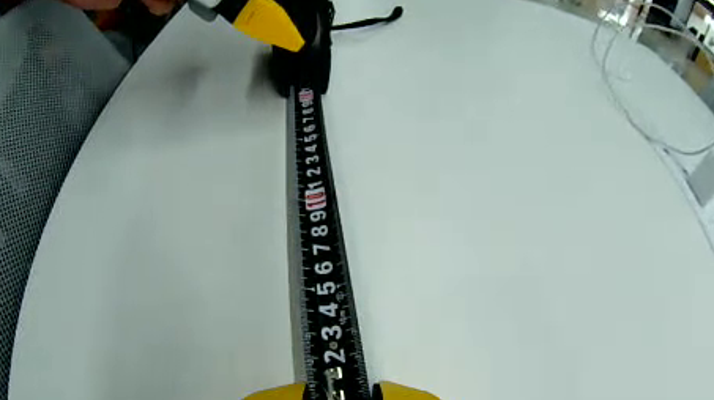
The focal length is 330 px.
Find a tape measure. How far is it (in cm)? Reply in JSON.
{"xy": [330, 329], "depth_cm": 12.2}
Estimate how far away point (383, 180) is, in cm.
19.9
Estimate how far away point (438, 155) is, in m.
0.21
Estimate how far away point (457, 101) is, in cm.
25.0
